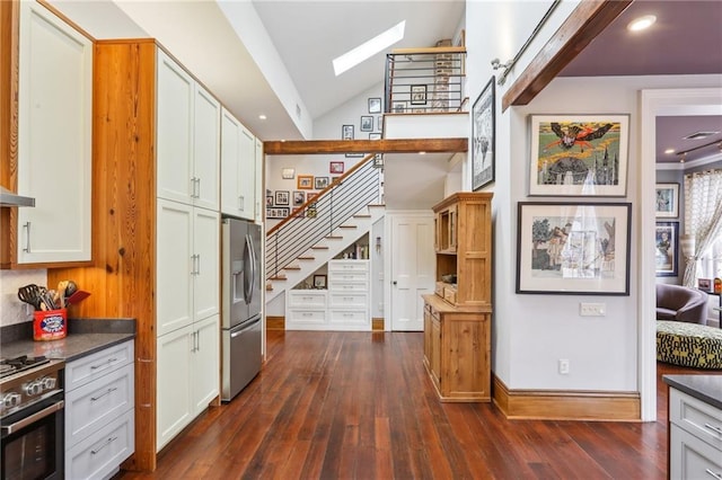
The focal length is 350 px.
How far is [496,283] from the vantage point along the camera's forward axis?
338 cm

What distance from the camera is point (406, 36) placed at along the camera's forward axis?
6.66m

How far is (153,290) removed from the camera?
2.25 meters

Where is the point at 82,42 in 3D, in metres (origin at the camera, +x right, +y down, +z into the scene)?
(-1.68, -1.19, 2.14)

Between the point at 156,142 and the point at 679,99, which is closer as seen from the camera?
the point at 156,142

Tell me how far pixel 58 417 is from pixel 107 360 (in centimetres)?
36

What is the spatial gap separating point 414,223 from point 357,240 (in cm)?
110

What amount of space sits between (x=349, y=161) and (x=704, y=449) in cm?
741

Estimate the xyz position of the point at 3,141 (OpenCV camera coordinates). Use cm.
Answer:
(-172, -47, 171)

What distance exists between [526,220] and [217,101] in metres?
2.87

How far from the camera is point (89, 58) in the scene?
2.20 m

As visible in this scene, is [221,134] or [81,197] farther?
[221,134]

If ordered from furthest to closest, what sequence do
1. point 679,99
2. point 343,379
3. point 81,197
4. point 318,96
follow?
1. point 318,96
2. point 343,379
3. point 679,99
4. point 81,197

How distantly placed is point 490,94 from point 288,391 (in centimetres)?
359

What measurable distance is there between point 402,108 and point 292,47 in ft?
5.72

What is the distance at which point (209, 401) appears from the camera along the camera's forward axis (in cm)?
303

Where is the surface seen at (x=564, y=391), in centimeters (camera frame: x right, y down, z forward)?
(172, 128, 301)

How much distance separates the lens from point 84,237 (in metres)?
2.17

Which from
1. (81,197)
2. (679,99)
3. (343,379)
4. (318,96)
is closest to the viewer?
(81,197)

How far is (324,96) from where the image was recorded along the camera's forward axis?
23.4 ft

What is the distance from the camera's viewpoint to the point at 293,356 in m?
4.70

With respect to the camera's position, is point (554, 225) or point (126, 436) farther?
point (554, 225)

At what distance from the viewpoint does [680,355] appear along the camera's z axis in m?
4.12
